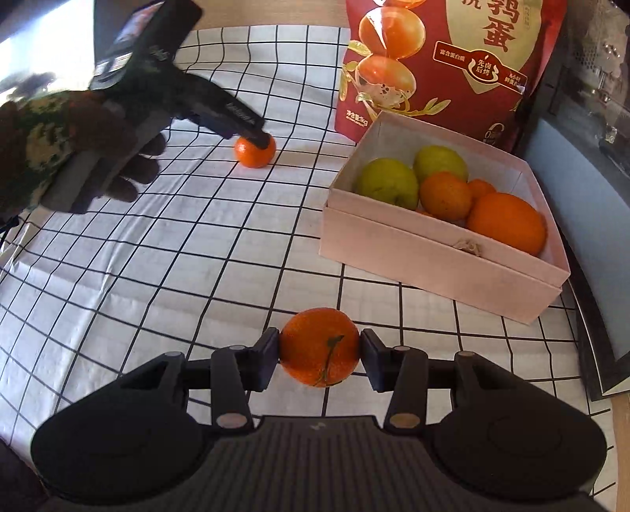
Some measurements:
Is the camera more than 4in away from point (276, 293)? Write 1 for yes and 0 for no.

1

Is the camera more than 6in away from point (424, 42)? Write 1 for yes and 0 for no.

1

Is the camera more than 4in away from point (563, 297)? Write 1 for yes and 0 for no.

1

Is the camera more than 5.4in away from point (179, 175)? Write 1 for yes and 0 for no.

1

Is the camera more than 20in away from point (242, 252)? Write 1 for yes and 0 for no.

0

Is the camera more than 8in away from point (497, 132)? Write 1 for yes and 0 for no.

1

